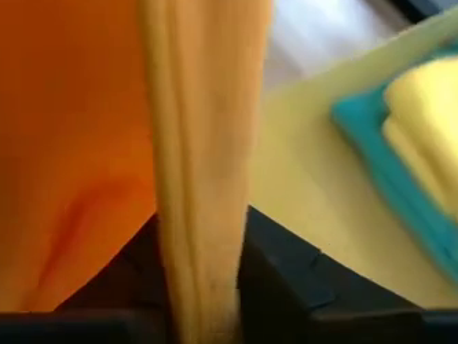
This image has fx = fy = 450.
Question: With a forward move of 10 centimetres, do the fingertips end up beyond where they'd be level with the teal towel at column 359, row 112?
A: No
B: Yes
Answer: A: No

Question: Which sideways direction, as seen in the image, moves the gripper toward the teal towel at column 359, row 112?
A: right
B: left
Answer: A: right

